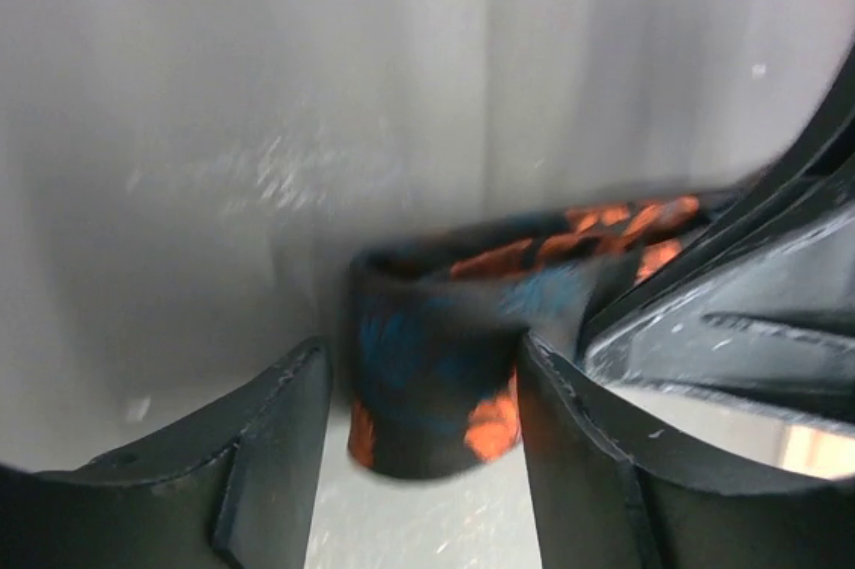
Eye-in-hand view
whats the distance gripper tips -> the fabric at pixel (444,303)
Report lengths in mm.
20 mm
